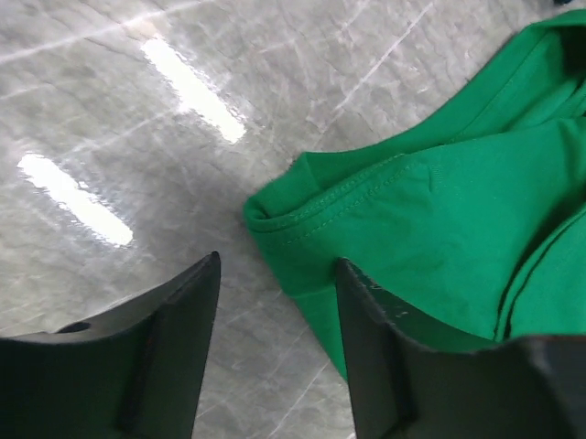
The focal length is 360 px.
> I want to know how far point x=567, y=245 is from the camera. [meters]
0.206 m
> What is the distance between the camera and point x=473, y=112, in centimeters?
17.9 cm
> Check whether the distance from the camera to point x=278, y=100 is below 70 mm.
no
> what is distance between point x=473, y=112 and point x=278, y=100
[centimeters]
10.0 cm
